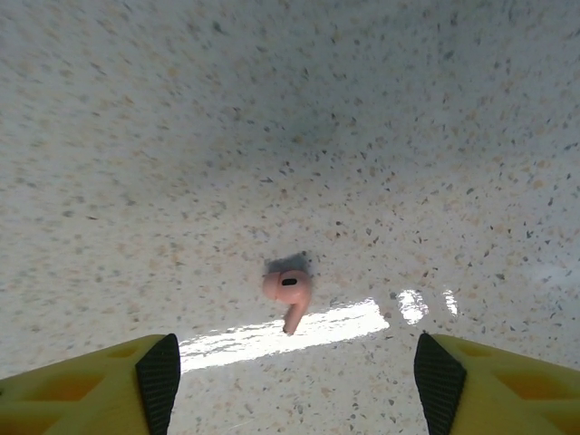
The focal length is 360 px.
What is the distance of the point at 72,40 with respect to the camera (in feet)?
0.503

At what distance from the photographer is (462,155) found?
15.5 centimetres

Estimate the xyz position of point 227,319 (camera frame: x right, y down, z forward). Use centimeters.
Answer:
(-3.1, 4.8, 17.4)

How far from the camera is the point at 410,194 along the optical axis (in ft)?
0.523

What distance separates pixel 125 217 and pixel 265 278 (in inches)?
2.85

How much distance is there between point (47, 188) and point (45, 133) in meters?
0.026

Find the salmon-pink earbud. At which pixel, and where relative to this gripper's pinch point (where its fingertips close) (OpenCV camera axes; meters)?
(288, 294), offset (-0.003, -0.002, 0.064)

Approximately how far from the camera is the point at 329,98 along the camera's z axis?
0.503 feet

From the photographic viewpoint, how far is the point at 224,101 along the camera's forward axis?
15.5cm

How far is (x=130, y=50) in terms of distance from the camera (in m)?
0.153

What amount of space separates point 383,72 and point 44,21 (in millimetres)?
148

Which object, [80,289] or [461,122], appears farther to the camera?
[80,289]

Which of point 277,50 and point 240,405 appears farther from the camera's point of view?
point 240,405

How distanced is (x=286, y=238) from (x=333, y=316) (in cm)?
4.4

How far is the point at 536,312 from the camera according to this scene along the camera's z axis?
0.167m

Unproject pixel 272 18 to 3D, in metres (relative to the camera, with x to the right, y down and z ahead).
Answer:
(-0.008, -0.085, 0.148)

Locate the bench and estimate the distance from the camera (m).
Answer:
(182, 136), 0.159 m

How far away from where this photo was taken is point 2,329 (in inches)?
7.11
